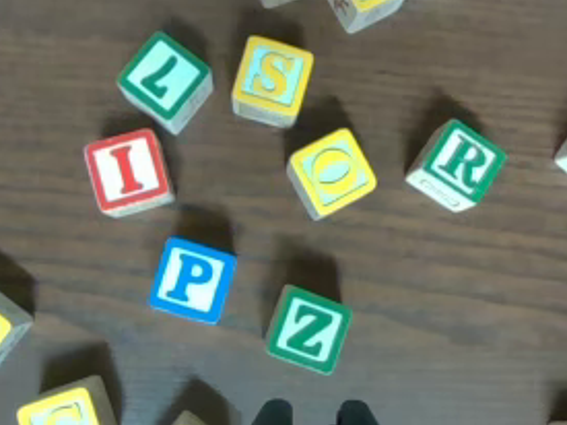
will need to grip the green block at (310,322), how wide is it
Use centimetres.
3.1 centimetres

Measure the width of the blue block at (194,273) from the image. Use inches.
1.2 inches

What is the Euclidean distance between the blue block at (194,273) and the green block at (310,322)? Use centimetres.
5.3 centimetres

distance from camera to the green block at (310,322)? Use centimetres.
28.4 centimetres

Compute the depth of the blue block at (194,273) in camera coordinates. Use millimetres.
281 millimetres

